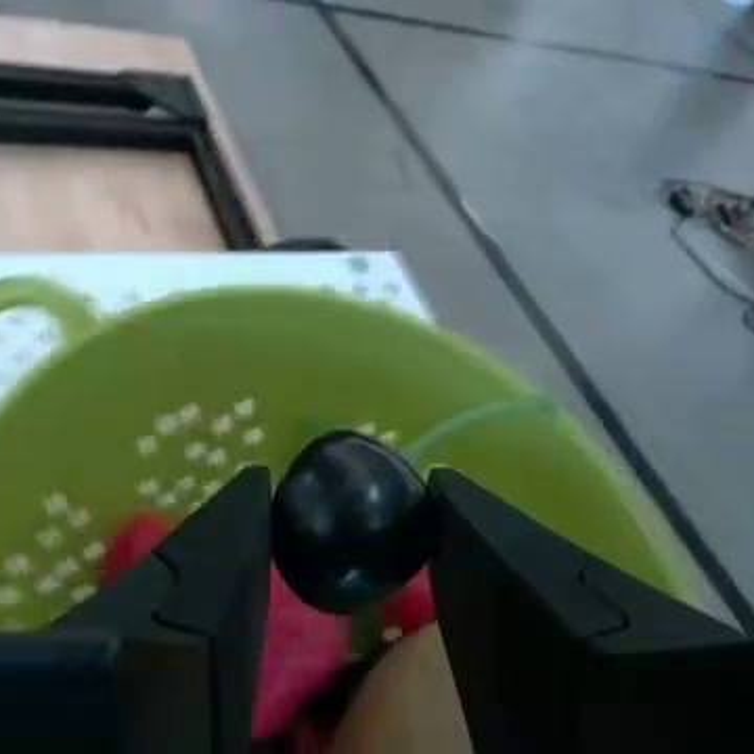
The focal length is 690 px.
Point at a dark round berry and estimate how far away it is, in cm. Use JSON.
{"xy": [348, 516], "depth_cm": 9.7}
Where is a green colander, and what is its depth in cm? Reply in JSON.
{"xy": [36, 449], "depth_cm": 13.2}
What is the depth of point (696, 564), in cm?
154.1
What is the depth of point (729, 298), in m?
2.34
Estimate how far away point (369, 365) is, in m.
0.17
